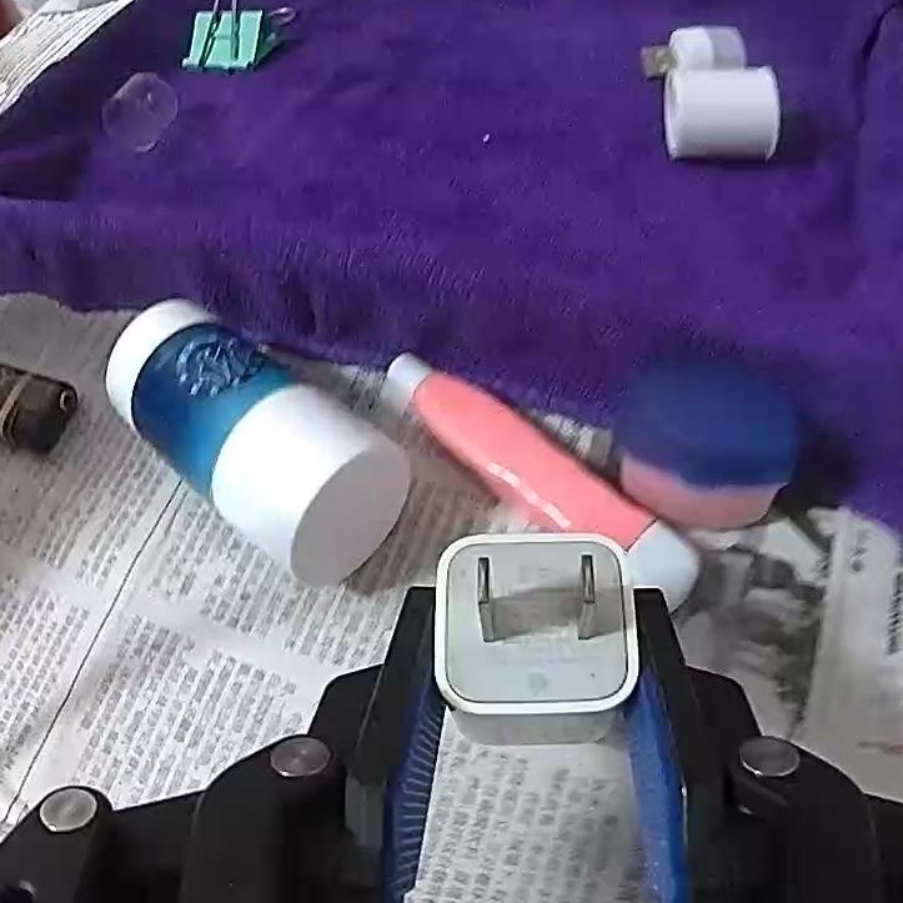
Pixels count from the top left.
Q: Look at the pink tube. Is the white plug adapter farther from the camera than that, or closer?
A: closer
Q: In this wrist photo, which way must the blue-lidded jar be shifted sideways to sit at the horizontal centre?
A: left
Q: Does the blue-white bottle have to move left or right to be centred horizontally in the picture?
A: right
